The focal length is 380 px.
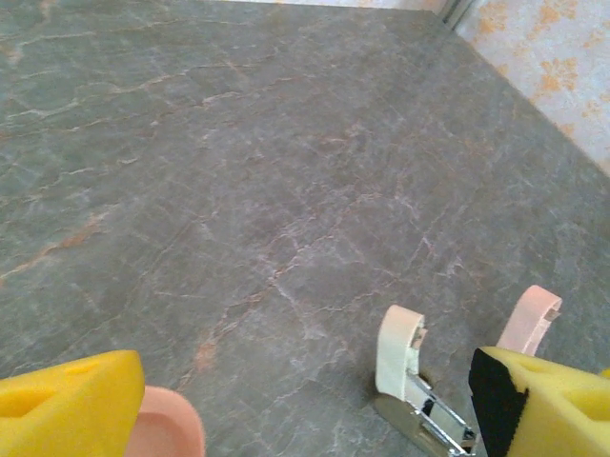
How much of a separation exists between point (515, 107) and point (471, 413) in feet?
1.45

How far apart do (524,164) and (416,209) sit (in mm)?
203

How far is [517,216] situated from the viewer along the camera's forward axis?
0.37m

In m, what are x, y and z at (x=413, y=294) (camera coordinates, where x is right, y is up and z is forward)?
(0.082, -0.048, 0.274)

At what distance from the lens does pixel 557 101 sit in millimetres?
560

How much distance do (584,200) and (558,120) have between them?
0.20 meters

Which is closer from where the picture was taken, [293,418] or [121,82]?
[293,418]

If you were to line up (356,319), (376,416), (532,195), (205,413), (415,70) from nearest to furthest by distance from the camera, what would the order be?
(205,413) < (376,416) < (356,319) < (532,195) < (415,70)

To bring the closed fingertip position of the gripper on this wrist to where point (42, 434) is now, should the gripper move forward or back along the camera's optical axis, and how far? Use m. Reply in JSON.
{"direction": "back", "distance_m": 0.031}

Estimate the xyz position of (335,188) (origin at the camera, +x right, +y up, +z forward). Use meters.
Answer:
(0.029, 0.034, 0.308)

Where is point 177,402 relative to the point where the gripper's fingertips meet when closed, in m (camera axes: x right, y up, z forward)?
(-0.050, -0.034, 0.055)

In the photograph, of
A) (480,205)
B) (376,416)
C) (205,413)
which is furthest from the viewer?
(480,205)

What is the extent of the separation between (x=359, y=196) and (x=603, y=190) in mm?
364

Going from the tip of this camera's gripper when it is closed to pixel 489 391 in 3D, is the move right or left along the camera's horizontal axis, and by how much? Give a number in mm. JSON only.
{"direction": "right", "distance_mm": 41}

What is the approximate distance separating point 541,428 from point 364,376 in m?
0.17

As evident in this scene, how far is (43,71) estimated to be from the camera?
27.3cm

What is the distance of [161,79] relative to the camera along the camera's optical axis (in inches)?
12.22

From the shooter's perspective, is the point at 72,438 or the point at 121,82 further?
the point at 121,82

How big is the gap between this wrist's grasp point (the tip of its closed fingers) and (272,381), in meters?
0.12

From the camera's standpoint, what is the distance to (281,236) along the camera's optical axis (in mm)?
263

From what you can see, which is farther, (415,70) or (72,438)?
(415,70)

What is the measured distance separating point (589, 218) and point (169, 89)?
0.46 metres

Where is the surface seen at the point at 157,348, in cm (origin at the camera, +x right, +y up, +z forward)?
(-7.5, -6.3, 19.7)

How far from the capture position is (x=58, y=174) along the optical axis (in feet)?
0.76

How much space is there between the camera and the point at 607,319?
0.33m

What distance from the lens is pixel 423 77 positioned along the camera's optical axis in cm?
47.3

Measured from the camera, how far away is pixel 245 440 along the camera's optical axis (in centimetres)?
18.7
